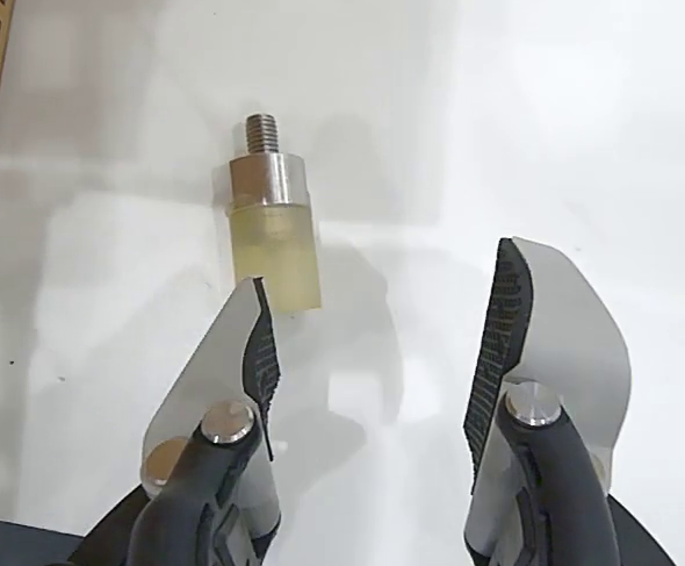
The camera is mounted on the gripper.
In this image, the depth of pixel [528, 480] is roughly 8 cm.
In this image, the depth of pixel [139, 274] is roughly 18 cm.
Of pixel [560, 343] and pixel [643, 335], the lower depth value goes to pixel [560, 343].
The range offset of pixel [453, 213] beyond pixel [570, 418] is 10 cm.
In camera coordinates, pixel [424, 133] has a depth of 19 cm.
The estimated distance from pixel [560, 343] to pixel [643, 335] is 11 cm.
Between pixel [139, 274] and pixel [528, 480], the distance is 14 cm.
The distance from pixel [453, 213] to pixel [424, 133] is 3 cm.
